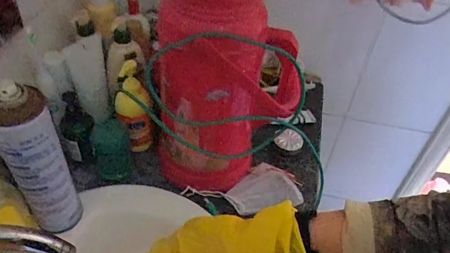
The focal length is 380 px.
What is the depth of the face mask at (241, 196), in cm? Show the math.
Edges: (185, 196), (294, 175)
Actual size ≈ 19.0 cm
Size in the image = sqrt((294 - 185)^2 + (196 - 175)^2) = 111 px
Depth = focal length * actual size / size in the image = 380 * 19.0 / 111 = 65.0 cm
